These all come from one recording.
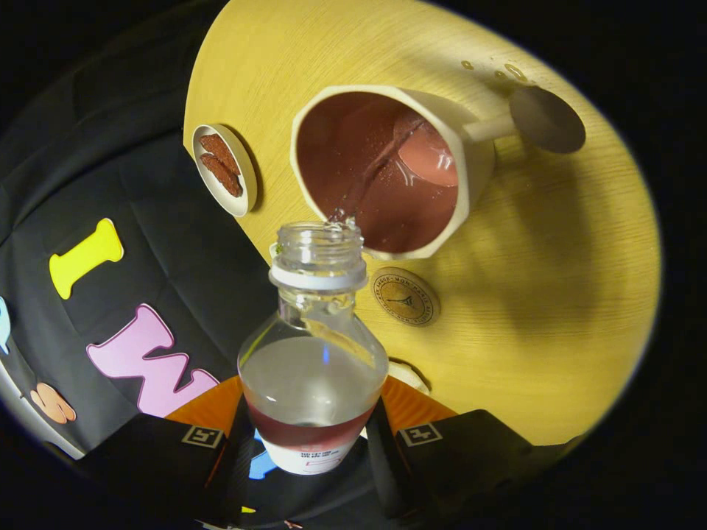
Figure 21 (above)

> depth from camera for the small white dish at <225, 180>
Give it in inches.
about 14.3 in
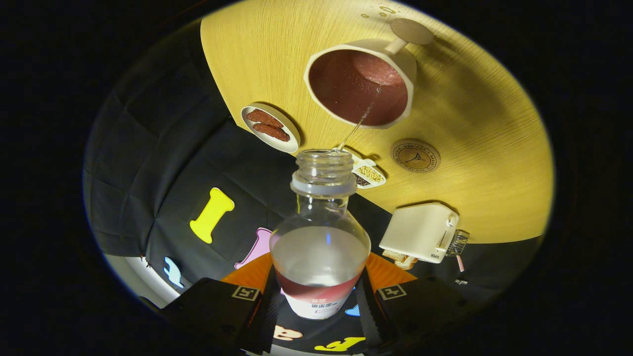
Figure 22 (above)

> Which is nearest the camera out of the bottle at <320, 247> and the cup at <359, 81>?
the bottle
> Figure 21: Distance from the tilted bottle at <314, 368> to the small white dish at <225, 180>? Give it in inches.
about 16.3 in
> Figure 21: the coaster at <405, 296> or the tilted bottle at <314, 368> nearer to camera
the tilted bottle
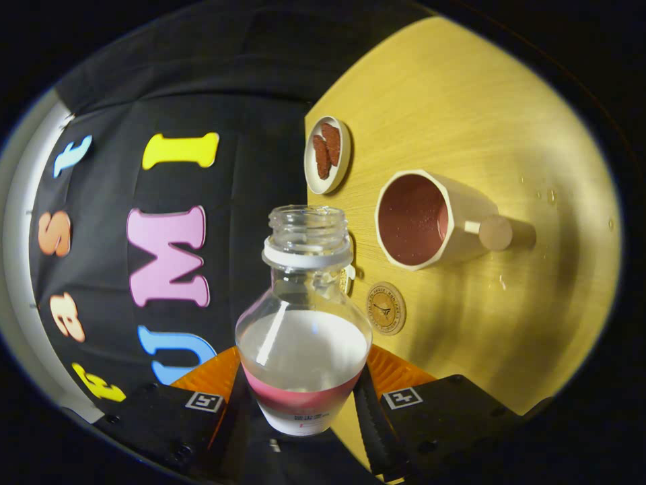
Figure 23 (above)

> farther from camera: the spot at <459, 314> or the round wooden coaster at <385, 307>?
the round wooden coaster at <385, 307>
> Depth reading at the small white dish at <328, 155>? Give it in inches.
about 18.2 in
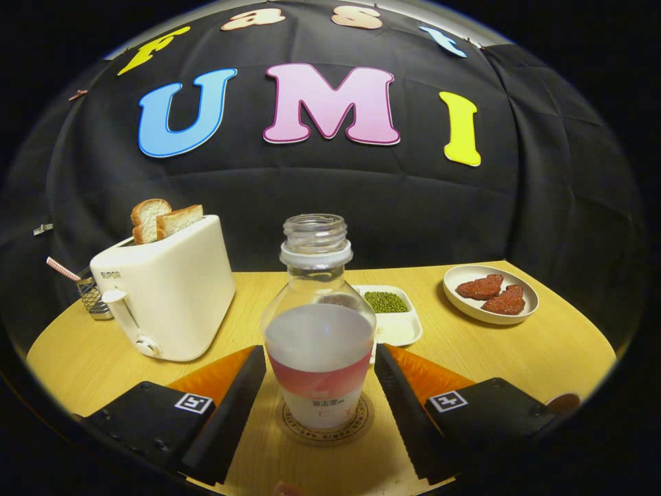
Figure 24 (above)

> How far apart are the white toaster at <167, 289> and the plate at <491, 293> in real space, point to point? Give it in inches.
about 18.9 in
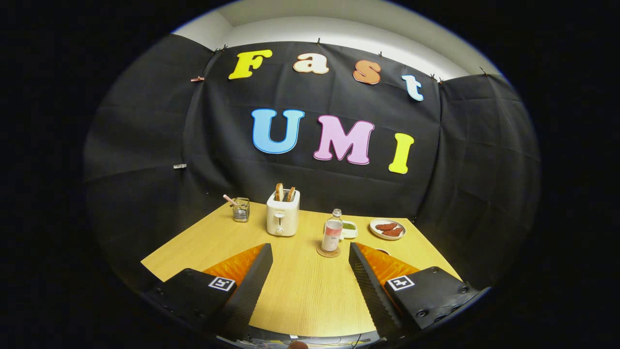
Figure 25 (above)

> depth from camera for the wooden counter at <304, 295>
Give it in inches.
about 12.4 in
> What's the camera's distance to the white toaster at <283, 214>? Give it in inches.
about 22.5 in
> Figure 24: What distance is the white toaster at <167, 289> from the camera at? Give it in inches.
about 7.0 in
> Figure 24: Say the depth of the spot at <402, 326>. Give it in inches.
about 10.8 in
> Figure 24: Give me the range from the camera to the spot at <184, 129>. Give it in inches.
about 15.8 in
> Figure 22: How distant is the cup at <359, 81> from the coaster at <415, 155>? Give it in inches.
about 7.1 in
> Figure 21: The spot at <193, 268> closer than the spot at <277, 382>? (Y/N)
N
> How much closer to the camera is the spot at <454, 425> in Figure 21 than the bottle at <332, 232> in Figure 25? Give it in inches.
16.6 in
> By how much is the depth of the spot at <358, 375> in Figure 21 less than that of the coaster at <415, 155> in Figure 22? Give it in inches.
6.6 in
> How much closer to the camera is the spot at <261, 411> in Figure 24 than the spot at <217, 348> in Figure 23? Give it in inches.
17.6 in
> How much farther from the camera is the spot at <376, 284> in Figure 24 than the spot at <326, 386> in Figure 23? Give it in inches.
13.3 in
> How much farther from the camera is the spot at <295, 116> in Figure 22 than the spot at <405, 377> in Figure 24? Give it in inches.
9.8 in
